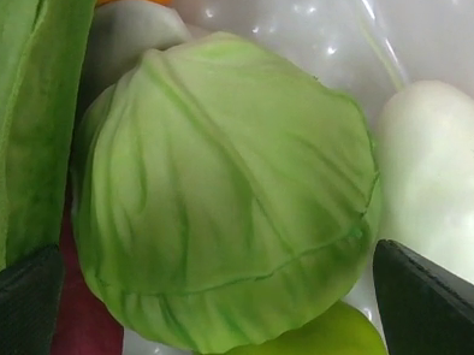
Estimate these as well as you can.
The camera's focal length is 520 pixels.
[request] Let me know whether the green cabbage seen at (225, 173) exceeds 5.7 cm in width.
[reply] Yes.
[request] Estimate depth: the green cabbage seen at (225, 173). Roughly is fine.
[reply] 13 cm.
